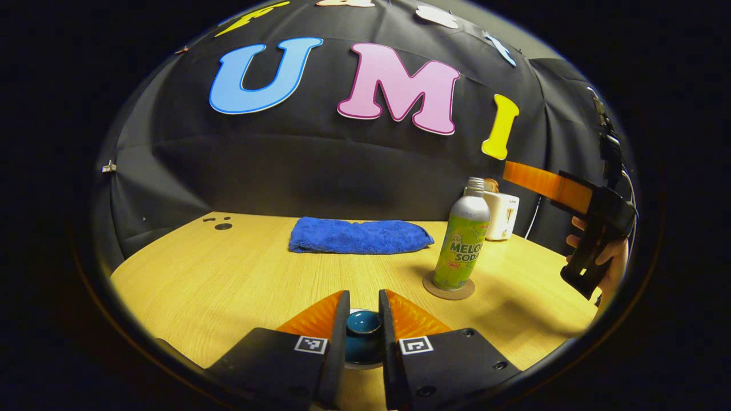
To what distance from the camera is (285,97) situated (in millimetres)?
369

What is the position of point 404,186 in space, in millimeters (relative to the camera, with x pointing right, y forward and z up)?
(128, 564, 81)

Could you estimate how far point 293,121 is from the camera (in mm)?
412

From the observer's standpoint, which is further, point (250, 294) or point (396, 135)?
point (396, 135)

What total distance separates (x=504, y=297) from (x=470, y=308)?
3.37 inches

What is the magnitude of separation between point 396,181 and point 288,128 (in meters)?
0.364

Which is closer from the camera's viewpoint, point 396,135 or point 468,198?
point 468,198

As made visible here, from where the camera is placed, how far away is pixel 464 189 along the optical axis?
23.95 inches

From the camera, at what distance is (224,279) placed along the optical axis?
20.9 cm

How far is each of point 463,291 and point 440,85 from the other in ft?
2.080

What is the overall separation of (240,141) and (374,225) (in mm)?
479

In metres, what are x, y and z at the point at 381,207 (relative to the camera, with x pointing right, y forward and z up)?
(0.056, 0.582, 0.005)

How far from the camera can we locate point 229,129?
37.0 centimetres

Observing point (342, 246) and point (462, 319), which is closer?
point (462, 319)

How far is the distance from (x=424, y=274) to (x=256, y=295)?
11.40 inches

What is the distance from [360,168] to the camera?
512mm

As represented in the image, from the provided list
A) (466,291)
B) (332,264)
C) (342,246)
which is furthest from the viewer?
(342,246)

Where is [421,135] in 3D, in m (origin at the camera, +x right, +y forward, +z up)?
(0.173, 0.490, 0.253)

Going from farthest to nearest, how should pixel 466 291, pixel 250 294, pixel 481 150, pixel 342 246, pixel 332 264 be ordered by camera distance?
pixel 481 150, pixel 342 246, pixel 332 264, pixel 466 291, pixel 250 294

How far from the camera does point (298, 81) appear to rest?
0.354m

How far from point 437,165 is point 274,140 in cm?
50.0

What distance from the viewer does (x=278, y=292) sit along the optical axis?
221 mm

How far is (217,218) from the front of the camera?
0.469 meters
